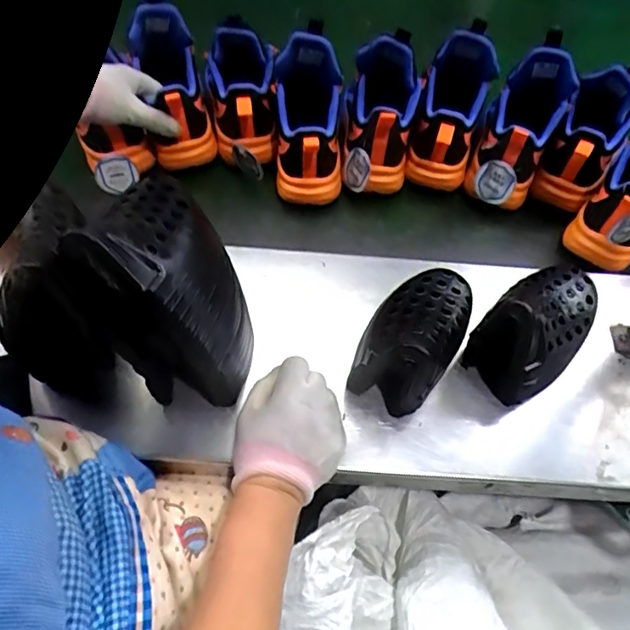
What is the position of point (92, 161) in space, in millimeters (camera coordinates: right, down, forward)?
(-276, -190, 656)

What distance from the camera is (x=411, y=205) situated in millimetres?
701

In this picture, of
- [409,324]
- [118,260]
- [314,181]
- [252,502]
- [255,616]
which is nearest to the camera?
[255,616]

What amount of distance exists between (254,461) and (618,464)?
333 mm

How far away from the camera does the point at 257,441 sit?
0.43 meters

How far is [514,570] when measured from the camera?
596 millimetres

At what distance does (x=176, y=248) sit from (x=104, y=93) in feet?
0.91

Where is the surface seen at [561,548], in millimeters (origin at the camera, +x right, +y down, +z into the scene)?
(299, 282, 640)

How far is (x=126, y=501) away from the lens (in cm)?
39.2

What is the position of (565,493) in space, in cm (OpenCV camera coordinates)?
(22.6, 16.1, 47.6)

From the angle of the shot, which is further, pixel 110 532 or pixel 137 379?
pixel 137 379

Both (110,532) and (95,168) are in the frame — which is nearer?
(110,532)

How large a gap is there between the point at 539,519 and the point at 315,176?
0.52m

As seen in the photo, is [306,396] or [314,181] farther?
[314,181]

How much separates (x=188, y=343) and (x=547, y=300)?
0.32m

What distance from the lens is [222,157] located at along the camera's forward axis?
68.4 centimetres

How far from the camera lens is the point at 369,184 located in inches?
26.11

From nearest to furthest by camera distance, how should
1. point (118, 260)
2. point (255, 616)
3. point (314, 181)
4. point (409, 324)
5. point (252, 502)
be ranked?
point (255, 616)
point (118, 260)
point (252, 502)
point (409, 324)
point (314, 181)

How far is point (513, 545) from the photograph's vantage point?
0.64m

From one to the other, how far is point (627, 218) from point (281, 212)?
38.3 cm

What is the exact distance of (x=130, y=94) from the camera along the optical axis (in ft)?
1.94

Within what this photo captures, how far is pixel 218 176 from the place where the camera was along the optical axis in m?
0.69

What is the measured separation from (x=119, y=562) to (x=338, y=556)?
0.638ft
